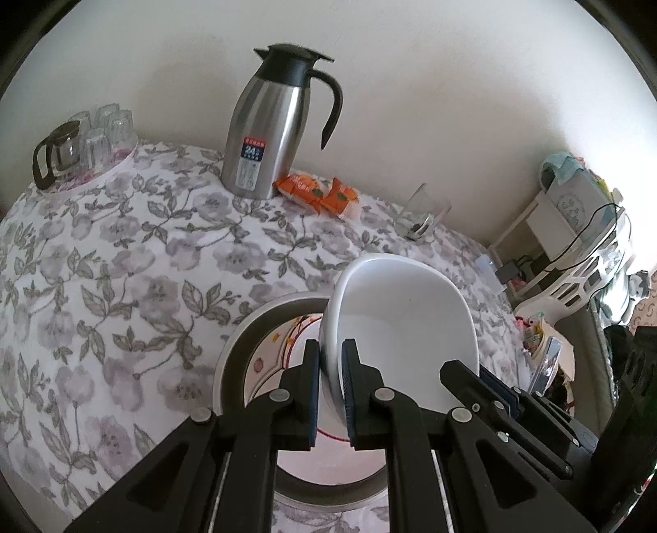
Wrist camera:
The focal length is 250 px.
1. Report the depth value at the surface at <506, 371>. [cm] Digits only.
42.4
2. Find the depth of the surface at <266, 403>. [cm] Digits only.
7.6
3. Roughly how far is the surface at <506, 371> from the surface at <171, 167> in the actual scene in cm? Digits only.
81.8
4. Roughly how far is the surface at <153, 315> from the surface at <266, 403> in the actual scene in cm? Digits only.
25.5
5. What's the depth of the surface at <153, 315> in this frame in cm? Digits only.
24.8
